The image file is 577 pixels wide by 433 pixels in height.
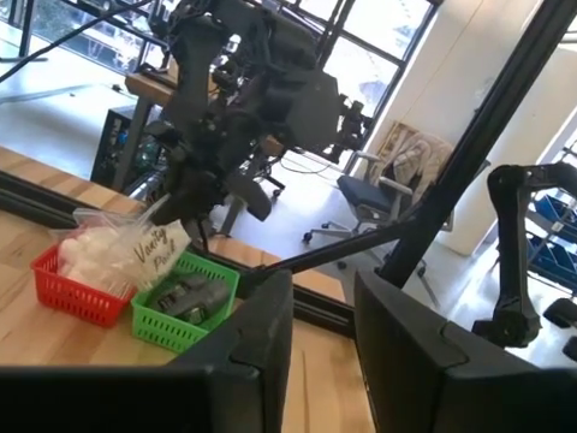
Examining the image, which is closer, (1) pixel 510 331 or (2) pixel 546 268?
(1) pixel 510 331

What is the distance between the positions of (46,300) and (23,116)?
3202 mm

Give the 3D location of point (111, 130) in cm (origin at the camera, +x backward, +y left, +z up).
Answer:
(-241.3, 109.4, 53.1)

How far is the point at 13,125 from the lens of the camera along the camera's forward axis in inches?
109.68

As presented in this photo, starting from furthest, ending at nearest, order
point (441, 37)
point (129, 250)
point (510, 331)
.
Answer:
1. point (441, 37)
2. point (510, 331)
3. point (129, 250)

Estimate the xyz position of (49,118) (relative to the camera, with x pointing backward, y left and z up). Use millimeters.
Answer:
(-3164, 1934, 794)

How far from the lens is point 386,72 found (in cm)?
438.1

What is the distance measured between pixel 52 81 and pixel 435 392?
4714mm

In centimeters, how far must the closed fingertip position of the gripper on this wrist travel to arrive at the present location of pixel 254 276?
53.6

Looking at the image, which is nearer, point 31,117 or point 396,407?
point 396,407

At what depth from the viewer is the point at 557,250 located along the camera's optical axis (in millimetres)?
4114

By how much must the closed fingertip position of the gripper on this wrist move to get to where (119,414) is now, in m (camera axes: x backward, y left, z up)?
(0.074, 0.027, 0.002)

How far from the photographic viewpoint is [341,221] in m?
3.775

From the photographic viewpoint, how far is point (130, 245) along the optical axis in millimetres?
458

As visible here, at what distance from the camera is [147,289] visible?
19.25 inches

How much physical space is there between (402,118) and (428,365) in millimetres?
4675

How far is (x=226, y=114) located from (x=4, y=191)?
1.383 ft

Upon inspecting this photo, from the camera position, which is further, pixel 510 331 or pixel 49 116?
pixel 49 116

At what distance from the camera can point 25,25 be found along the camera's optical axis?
4.084m

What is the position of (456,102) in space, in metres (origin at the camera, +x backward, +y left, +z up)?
(-4.195, -1.821, 1.233)

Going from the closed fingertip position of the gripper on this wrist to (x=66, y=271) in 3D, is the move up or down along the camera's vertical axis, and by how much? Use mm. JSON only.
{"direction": "down", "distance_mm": 44}

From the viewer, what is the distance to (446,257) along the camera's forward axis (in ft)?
13.669

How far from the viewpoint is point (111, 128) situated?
2.410 meters

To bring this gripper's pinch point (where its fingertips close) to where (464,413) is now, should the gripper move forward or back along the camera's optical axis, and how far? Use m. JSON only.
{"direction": "back", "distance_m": 0.057}

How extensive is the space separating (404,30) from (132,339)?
15.019 feet

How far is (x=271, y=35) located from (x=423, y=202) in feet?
1.059

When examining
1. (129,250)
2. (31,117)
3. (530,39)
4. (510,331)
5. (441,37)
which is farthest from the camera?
(441,37)
